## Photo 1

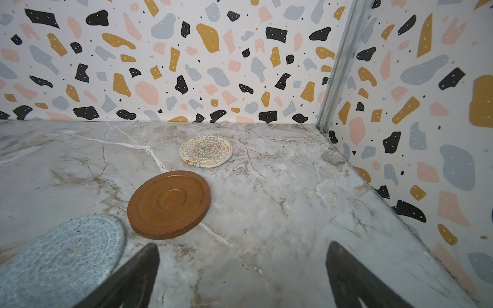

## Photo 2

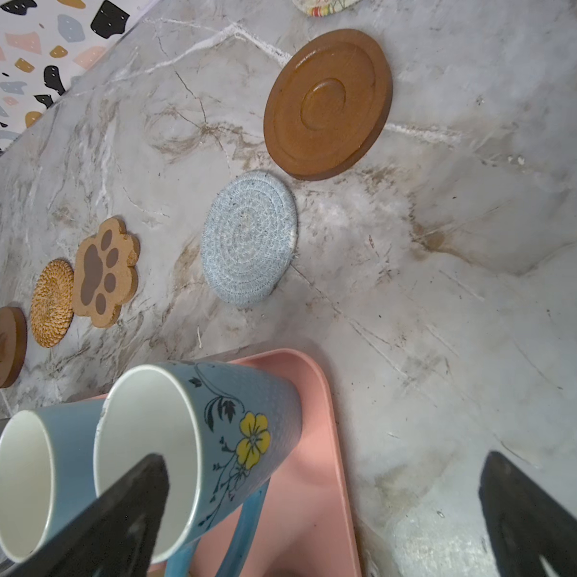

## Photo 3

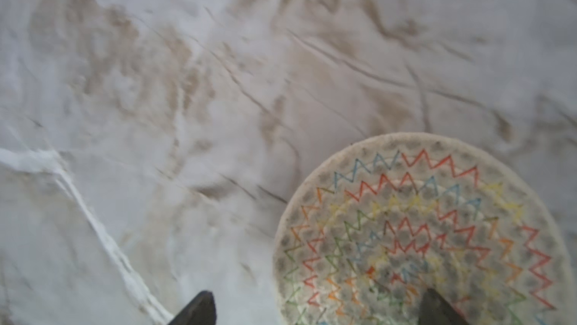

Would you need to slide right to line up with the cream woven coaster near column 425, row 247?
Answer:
yep
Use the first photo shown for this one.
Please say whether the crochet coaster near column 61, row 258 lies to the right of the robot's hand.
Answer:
nope
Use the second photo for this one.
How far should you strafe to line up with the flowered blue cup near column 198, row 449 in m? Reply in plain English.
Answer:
The lateral shift required before the jaws line up with the flowered blue cup near column 198, row 449 is 0.051 m to the left.
